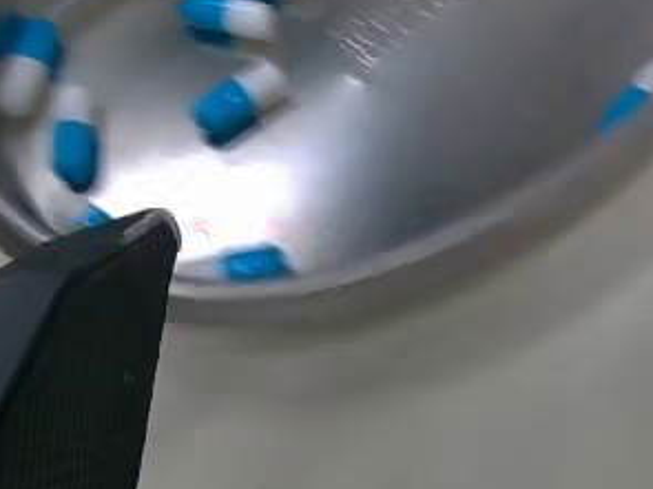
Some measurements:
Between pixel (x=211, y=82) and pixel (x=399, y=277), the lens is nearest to pixel (x=399, y=277).
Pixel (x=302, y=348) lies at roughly 14.8 centimetres from the camera.
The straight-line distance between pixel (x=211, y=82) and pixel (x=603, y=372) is 9.5 centimetres.
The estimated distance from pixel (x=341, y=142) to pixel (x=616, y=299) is 6.0 centimetres.
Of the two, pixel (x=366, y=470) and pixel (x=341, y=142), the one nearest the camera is pixel (x=366, y=470).
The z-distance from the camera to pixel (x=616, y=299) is 14.4 centimetres.
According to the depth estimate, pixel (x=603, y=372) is 13.9 centimetres from the camera.
